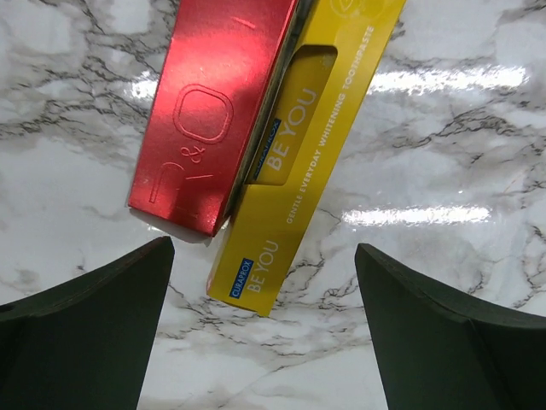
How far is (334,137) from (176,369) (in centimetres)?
18.5

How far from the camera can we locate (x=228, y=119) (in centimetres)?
13.2

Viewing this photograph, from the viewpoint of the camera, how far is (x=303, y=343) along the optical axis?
0.219 meters

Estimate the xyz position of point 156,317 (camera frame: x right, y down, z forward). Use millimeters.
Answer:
(-47, 43, 132)

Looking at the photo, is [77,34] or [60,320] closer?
[60,320]

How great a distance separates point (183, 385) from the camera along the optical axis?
8.97 inches

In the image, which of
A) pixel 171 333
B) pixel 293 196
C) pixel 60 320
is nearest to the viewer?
pixel 60 320

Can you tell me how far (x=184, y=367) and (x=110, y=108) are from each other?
16.9cm

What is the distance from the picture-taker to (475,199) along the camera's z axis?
193 millimetres

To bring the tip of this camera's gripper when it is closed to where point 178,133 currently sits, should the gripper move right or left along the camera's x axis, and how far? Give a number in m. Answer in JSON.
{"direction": "left", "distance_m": 0.032}

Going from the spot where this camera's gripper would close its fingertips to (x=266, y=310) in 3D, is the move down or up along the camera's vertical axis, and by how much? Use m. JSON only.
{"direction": "down", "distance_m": 0.032}

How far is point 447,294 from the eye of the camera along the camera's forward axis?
87 mm

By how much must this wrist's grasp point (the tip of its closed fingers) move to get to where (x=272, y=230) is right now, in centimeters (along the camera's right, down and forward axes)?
(0.5, -0.9, 0.7)

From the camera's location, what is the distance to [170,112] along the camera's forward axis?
0.131 meters

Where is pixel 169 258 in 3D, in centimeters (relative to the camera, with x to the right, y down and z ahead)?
(-4.8, 2.2, 15.0)

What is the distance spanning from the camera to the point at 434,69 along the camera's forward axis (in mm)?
172

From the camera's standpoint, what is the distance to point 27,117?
0.175 metres

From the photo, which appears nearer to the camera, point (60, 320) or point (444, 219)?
point (60, 320)

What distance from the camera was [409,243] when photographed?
0.200 metres

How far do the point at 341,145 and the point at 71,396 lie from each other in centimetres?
12.4

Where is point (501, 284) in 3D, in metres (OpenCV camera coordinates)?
(0.143, 0.048, 0.209)

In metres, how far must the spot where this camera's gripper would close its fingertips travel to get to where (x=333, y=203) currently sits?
0.062

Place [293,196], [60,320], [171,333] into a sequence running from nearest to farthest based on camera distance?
1. [60,320]
2. [293,196]
3. [171,333]

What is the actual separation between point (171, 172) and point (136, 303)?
2.11 inches

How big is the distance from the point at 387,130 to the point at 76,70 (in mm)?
166

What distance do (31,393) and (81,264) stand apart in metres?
0.150

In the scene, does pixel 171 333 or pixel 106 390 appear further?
pixel 171 333
